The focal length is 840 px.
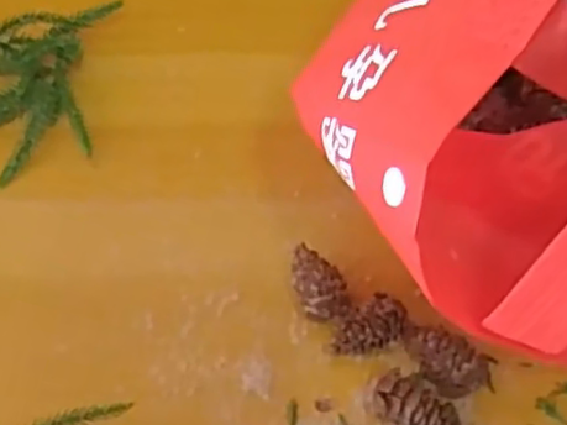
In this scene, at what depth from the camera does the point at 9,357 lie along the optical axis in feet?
1.239

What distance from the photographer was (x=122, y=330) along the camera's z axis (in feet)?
1.254

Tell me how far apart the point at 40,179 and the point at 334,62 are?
195mm

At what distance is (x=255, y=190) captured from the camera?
1.371ft

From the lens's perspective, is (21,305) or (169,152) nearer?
(21,305)

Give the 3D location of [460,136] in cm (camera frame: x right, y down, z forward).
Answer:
(5.6, -2.4, 26.7)

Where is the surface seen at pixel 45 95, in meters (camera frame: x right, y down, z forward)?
(-0.128, -0.063, 0.446)

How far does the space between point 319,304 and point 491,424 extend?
0.279ft

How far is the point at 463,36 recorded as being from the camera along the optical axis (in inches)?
10.00

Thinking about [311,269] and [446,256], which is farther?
[311,269]

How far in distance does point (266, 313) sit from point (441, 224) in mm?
119

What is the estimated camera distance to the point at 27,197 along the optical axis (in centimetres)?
42.4

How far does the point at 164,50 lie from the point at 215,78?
3.9 cm

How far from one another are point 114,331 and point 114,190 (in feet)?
0.250

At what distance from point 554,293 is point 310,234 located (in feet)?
0.553

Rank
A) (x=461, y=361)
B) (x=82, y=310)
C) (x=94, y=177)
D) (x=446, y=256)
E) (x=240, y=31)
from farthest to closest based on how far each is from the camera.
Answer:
(x=240, y=31) > (x=94, y=177) > (x=82, y=310) > (x=461, y=361) > (x=446, y=256)

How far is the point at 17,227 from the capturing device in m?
0.413

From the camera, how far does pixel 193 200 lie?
1.366 feet

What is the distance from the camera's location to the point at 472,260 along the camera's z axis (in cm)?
28.5

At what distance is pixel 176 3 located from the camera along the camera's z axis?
50.1 centimetres

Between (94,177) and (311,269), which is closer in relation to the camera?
(311,269)

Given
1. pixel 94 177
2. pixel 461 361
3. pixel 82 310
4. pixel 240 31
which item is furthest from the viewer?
pixel 240 31

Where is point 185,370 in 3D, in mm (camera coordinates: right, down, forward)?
(-43, 69, 372)
